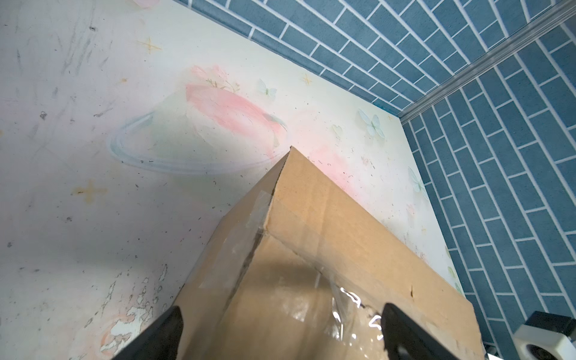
Q1. Please compare the point at (429, 79) and the box at pixel (343, 249) and say which is nearer to the camera.
A1. That's the box at pixel (343, 249).

Q2. What distance separates the point at (392, 189) from the camera, in inches?
A2. It's 21.7in away.

Q3. What depth would a depth sensor at the camera report for the point at (504, 209), in inches?
A3. Roughly 22.4in.

Q4. Give me the range from the camera to the point at (357, 313). (Unit: inches)
A4. I'd estimate 4.6in.

